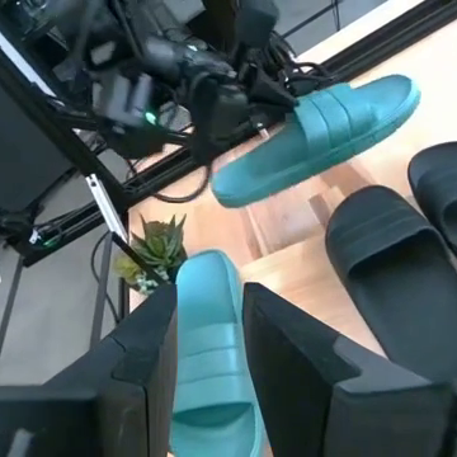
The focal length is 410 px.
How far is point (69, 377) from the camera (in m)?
0.061
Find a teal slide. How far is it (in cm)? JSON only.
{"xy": [216, 427], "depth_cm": 39.8}
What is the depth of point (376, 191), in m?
0.437
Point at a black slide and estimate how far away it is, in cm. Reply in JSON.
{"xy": [430, 298], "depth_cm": 34.6}
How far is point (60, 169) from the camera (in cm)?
342.3
